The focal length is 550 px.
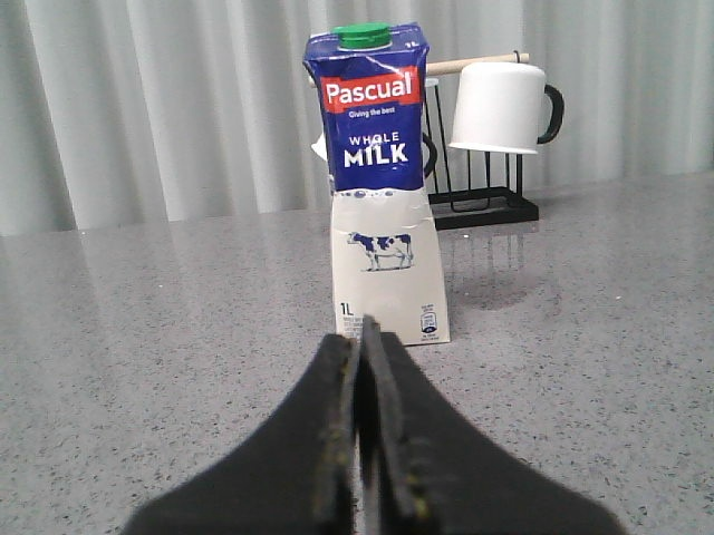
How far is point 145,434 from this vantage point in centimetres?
29.8

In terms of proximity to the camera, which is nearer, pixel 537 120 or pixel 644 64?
pixel 537 120

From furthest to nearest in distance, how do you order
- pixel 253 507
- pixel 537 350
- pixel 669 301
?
pixel 669 301
pixel 537 350
pixel 253 507

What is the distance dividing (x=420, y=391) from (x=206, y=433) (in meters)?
0.23

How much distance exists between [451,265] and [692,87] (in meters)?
0.51

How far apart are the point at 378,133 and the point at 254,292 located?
0.23 m

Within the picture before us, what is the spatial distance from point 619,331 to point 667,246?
186 millimetres

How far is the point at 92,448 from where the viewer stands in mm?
290

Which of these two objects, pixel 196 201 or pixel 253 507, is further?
pixel 196 201

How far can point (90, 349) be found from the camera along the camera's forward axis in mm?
408

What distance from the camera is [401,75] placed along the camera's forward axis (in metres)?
0.31

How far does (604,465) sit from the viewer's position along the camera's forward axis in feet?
0.80

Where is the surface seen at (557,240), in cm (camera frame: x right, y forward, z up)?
(19.7, 54.4, 0.2)

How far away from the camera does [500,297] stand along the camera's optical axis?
1.400 feet

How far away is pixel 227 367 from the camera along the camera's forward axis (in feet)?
1.18

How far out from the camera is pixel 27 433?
1.016 feet

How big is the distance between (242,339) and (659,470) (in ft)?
0.88

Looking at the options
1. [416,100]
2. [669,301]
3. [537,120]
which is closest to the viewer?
[416,100]

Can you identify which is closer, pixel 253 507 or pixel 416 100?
pixel 253 507

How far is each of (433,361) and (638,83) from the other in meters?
0.62

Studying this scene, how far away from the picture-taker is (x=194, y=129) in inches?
30.01

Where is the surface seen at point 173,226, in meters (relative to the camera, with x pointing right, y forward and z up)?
(-0.258, 0.767, 0.022)

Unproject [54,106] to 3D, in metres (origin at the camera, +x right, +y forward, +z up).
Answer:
(-0.407, 0.739, 0.183)
